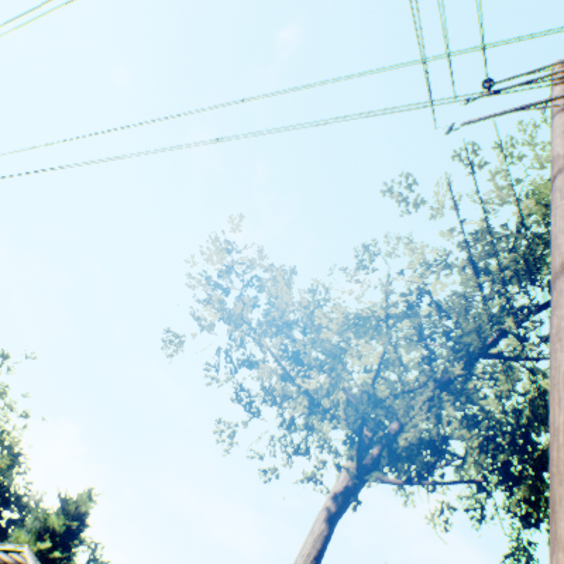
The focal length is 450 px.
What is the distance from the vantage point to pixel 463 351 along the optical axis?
32.4 feet

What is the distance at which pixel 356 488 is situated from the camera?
11.4 meters

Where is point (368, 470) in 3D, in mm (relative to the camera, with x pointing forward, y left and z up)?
(11687, -2070, -4765)

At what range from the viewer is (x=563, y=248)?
2.63 metres

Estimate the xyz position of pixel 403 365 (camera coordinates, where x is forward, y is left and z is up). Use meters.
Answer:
(10.42, -2.59, -1.88)

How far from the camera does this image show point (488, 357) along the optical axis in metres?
13.6

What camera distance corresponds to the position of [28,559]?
64.5ft

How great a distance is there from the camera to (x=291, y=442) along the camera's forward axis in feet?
52.6

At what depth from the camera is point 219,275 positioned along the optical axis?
63.7ft

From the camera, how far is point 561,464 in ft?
4.94

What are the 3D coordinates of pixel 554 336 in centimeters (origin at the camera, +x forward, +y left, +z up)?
(207, -113, -23)

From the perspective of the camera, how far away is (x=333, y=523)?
10.9m
